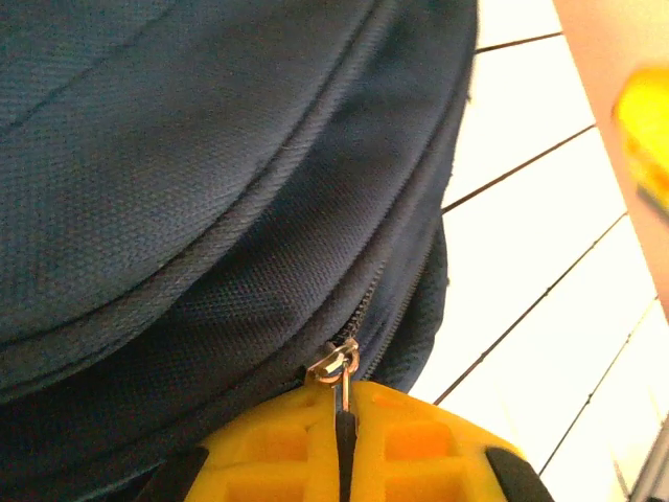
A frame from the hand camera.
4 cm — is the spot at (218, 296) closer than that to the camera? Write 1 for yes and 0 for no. 0
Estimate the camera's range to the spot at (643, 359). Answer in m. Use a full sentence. Along the camera's viewing axis, the spot at (643, 359) is 0.414 m out.
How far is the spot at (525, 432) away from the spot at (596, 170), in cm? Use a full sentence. The distance separating the spot at (525, 432) and the spot at (596, 170) is roughly 28.0 cm.
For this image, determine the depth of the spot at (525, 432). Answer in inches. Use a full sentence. The z-distance from the camera to the spot at (525, 432) is 11.5 in.
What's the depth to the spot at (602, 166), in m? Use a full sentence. The spot at (602, 166) lies at roughly 0.428 m from the camera.
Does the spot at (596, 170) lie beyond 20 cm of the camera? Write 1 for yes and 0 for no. 1
